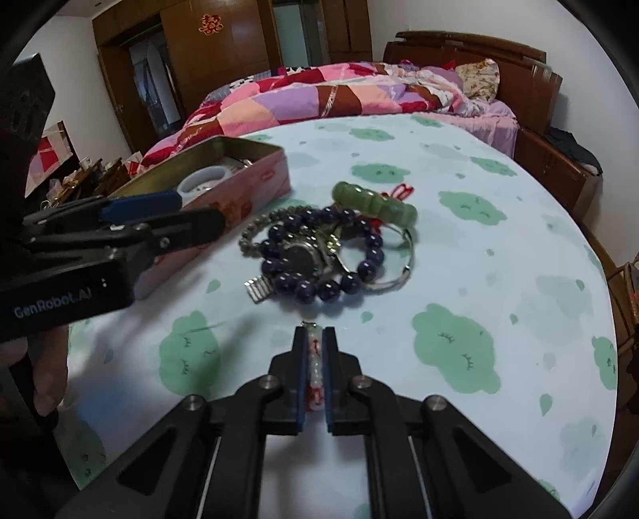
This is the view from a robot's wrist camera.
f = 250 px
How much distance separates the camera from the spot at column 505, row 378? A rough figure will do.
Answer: Close to 10cm.
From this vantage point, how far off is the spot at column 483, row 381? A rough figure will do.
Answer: It's 10cm away.
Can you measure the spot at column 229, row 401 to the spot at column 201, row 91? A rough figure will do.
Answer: Best guess: 351cm.
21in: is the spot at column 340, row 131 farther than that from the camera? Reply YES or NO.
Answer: NO.
